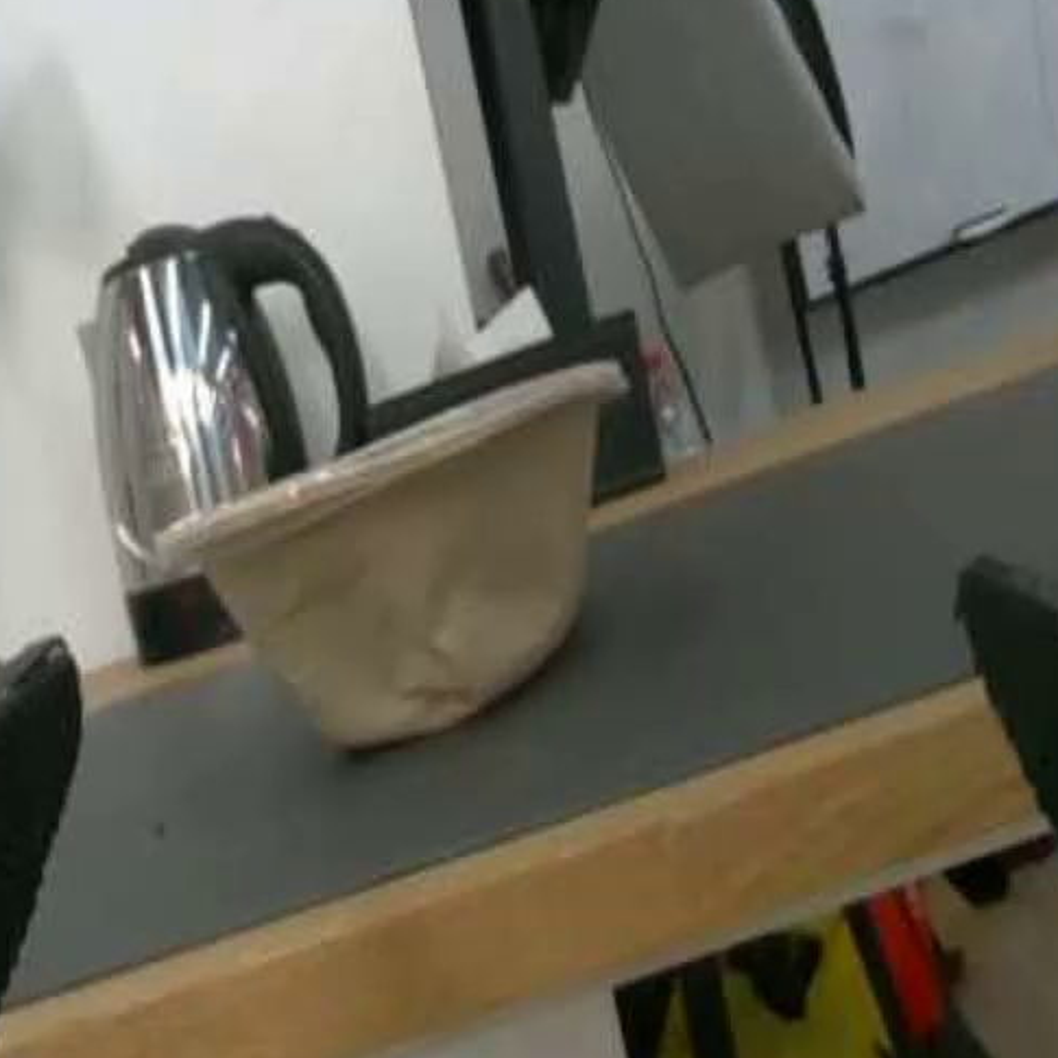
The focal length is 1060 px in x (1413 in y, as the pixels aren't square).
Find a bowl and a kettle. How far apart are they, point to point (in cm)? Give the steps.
Bowl: pixel (406, 576), depth ≈ 32.2 cm
Kettle: pixel (197, 409), depth ≈ 78.6 cm
Difference in the image plane ≈ 18.2 cm
Depth difference = 78.6 − 32.2 = 46.4 cm
Straight-line distance = √(difference in the image plane² + depth difference²) = √(18.2² + 46.4²) = 49.8 cm
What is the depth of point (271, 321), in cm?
88.3
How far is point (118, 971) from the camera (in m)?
0.27
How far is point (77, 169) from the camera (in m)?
0.90
